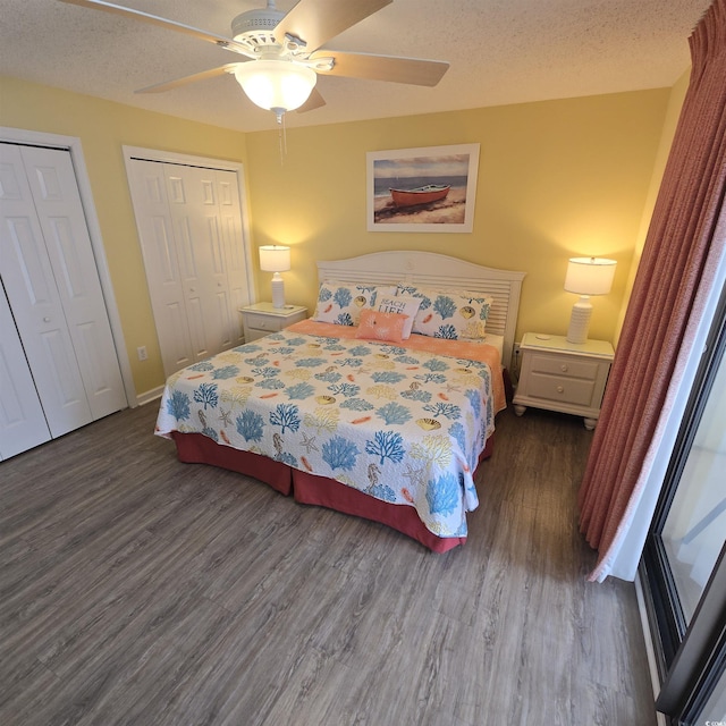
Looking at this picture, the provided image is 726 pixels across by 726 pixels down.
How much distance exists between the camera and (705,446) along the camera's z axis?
166 cm

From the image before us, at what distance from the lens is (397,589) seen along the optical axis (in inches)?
67.7

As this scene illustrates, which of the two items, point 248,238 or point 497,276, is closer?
point 497,276

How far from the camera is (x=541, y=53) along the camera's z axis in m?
2.02

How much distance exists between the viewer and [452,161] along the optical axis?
3.18m

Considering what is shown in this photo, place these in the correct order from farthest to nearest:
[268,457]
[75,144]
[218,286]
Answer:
[218,286], [75,144], [268,457]

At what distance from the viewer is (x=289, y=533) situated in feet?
6.63

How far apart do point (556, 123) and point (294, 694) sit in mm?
3662

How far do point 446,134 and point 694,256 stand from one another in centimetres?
248

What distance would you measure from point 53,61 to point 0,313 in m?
1.51

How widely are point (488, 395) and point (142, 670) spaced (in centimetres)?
215

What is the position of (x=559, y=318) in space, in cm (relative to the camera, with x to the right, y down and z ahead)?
(162, -37, 318)

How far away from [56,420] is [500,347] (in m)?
3.42

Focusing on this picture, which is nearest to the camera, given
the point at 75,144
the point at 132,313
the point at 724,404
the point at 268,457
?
the point at 724,404

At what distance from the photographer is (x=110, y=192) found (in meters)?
2.92

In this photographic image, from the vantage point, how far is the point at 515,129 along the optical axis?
294 centimetres

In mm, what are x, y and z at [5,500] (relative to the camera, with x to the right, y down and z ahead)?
(-2085, 803, 2248)

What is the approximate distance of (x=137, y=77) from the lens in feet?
7.74

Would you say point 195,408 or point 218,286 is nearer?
point 195,408

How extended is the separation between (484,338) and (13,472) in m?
3.44

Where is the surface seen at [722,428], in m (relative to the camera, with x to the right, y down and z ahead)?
(1.46, 0.26, 1.57)

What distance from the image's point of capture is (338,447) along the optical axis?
6.47ft

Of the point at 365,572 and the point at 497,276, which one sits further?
the point at 497,276
